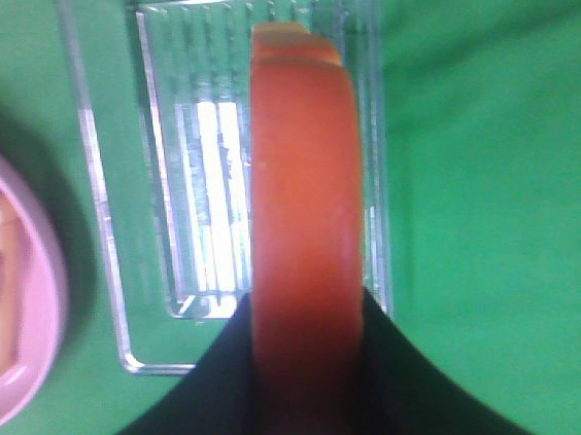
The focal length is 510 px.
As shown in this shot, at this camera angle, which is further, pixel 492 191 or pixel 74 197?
pixel 74 197

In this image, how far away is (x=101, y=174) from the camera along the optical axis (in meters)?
0.28

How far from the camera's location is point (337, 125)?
0.08m

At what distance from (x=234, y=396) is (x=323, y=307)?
0.02 metres

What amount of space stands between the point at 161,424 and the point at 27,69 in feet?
0.85

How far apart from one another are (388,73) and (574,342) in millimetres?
174

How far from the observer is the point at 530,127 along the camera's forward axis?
0.25 m

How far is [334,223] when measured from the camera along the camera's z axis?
82mm

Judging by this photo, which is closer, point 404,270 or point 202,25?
point 202,25

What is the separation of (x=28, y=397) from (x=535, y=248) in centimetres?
28.4

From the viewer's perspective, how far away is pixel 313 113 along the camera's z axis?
0.268 feet

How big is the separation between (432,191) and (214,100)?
0.12 m

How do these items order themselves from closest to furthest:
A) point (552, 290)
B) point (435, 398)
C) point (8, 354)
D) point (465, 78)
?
1. point (435, 398)
2. point (465, 78)
3. point (552, 290)
4. point (8, 354)

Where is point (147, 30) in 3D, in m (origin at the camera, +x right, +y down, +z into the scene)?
(-0.073, -0.095, 0.260)

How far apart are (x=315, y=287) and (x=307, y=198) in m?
0.01

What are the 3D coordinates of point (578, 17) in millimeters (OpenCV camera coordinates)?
(133, -93, 236)

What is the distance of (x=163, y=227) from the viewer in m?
0.29

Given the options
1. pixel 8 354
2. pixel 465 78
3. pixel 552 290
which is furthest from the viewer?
pixel 8 354

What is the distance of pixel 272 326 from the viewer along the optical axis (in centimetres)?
8.5

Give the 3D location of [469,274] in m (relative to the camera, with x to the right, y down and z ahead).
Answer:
(0.095, 0.030, 0.275)

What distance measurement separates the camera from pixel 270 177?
0.08 m

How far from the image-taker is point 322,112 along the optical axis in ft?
0.27
